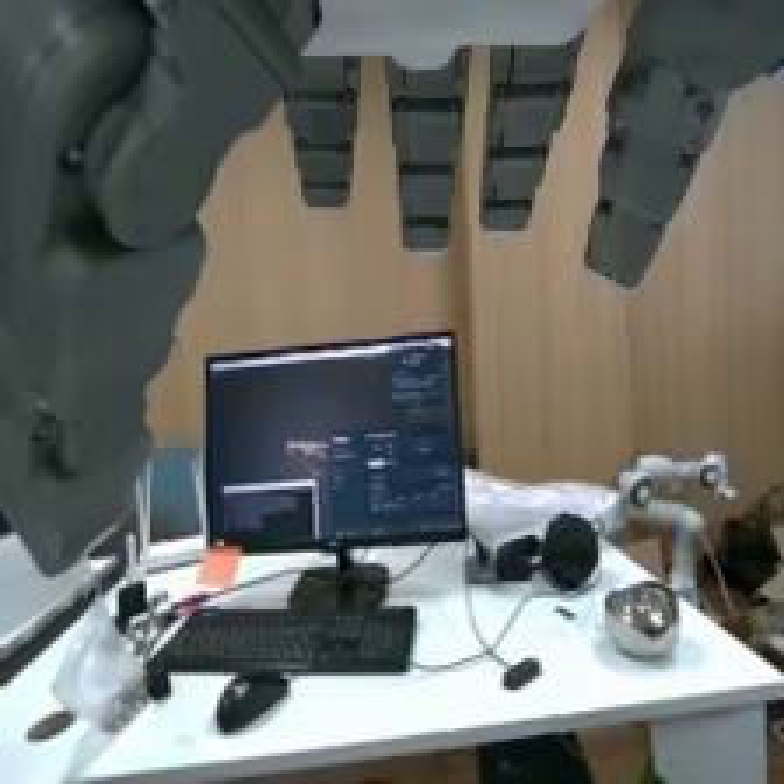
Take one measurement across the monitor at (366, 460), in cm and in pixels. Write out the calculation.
True span ~ 53.7 cm
Edge pixels: (208, 469), (460, 455)
Span in the image = sqrt((460 - 208)**2 + (469 - 455)**2) = 252 px
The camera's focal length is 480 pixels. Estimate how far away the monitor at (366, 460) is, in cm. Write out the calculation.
Depth = focal length * true span / span in the image = 480 * 53.7 / 252 = 102.3 cm
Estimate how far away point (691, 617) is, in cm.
83.5
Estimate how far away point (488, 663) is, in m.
0.761
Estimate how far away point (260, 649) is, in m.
0.816
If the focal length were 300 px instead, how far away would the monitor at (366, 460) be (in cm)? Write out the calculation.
Depth = focal length * true span / span in the image = 300 * 53.7 / 252 = 63.9 cm
